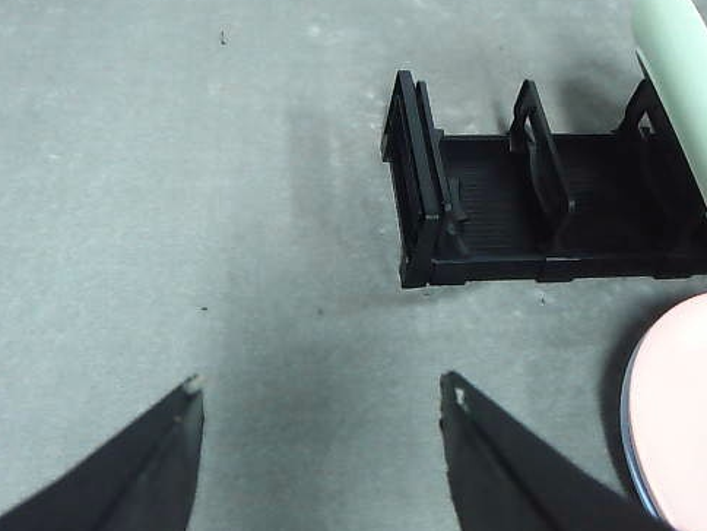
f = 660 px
more remote of the black rack located at column 533, row 212 and the spot at pixel column 649, row 498 - the black rack located at column 533, row 212
3D distance between the spot at pixel column 649, row 498 and the black rack located at column 533, row 212 - 7.2 in
distance from camera to the spot at pixel column 314, row 6 - 22.3 in
distance between the spot at pixel column 690, row 78 and the spot at pixel column 314, row 6 - 13.0 in
